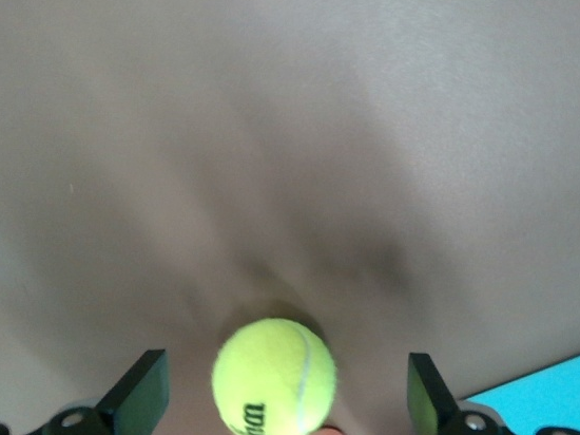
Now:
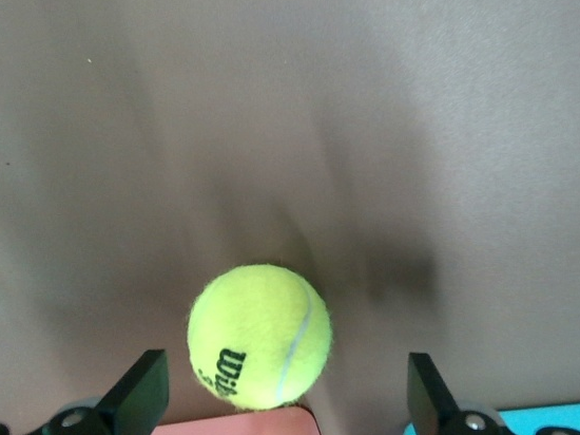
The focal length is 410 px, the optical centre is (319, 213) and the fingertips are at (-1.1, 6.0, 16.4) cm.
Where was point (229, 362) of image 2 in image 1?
[252, 414]
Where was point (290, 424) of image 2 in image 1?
out of view
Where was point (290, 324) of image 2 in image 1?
[294, 369]
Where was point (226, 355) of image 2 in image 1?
[248, 409]
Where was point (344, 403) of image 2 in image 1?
[365, 413]
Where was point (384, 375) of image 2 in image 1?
[392, 379]
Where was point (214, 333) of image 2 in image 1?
[235, 393]
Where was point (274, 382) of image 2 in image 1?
[294, 421]
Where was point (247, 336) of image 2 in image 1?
[261, 389]
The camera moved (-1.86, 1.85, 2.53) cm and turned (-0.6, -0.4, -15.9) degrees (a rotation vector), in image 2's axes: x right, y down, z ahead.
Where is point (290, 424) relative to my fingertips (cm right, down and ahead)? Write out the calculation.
Match in image 1: out of view, so can't triangulate
Estimated depth ≈ 22.3 cm
Right of the camera = (x - centre x) · depth / focal length = (290 - 319) · 22.3 / 410 = -1.6 cm
Down from the camera = (y - centre y) · depth / focal length = (424 - 213) · 22.3 / 410 = 11.5 cm
From the fingertips = (right, down, depth) - fingertips = (-1.6, 11.5, 22.3) - (-1.1, 6.0, 16.4) = (-0.5, 5.5, 5.9) cm
Between the fingers? no
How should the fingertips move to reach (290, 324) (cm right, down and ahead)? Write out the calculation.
Match in image 1: (294, 369)
Lens distortion: small
With the camera's turn undone = (294, 369) rotated by (0.6, 0.4, 15.9) degrees = (256, 352)
Disparity in x = 256 - 290 = -34 px
Pixels from centre = 256 - 319 = -63 px
Depth = (focal length · move right - pixels from centre · move ahead) / disparity = (410 · (-1.86) - (-63) · 2.53) / (-34) = (-762.6 - (-159.39)) / (-34) = -603.21 / (-34) = 17.7 cm
Right of the camera = (x - centre x) · depth / focal length = (290 - 319) · 17.7 / 410 = -1.3 cm
Down from the camera = (y - centre y) · depth / focal length = (324 - 213) · 17.7 / 410 = 4.8 cm
From the fingertips = (right, down, depth) - fingertips = (-1.3, 4.8, 17.7) - (-1.1, 6.0, 16.4) = (-0.2, -1.2, 1.3) cm
Between the fingers? no
